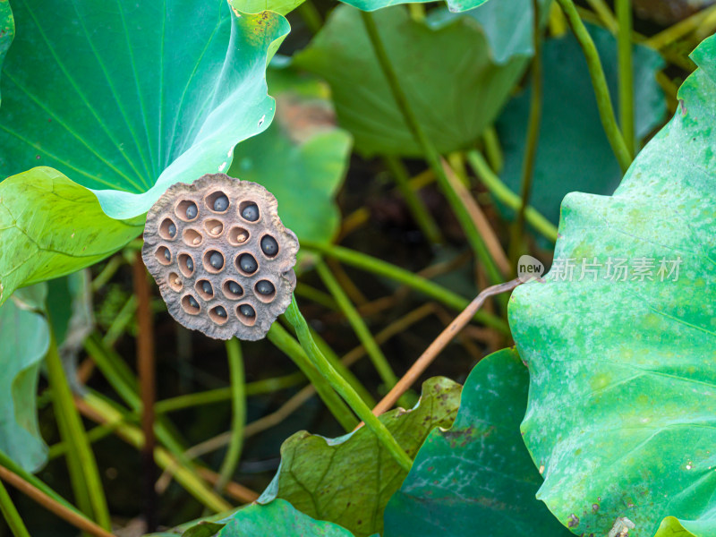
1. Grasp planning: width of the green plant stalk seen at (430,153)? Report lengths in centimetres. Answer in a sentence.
The physical width of the green plant stalk seen at (430,153) comes out to 1.1 centimetres.
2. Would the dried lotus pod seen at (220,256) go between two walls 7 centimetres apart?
No
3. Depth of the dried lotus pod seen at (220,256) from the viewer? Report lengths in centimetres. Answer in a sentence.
Looking through the camera, the dried lotus pod seen at (220,256) is about 58.8 centimetres away.
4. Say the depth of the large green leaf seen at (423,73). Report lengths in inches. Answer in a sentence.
The z-distance from the camera to the large green leaf seen at (423,73) is 40.8 inches.
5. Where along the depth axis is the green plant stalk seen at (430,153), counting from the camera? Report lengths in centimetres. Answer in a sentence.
Looking through the camera, the green plant stalk seen at (430,153) is about 92.1 centimetres away.
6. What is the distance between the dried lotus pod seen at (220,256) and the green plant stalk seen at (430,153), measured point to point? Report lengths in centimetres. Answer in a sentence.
From the dried lotus pod seen at (220,256) to the green plant stalk seen at (430,153) it is 37.5 centimetres.
